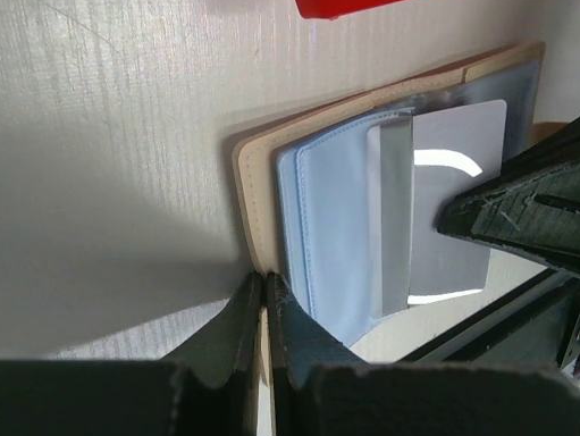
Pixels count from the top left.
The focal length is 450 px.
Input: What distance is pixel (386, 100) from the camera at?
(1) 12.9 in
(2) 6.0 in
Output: (2) 6.0 in
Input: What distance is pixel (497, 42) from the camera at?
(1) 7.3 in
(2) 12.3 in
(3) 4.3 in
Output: (1) 7.3 in
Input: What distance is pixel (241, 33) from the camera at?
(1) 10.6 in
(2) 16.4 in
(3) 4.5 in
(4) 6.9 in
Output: (3) 4.5 in
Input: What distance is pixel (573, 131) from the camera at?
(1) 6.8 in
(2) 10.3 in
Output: (1) 6.8 in
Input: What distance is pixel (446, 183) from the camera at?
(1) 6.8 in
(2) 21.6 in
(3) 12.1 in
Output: (1) 6.8 in
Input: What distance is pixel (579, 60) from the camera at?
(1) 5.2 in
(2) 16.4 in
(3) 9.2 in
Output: (3) 9.2 in
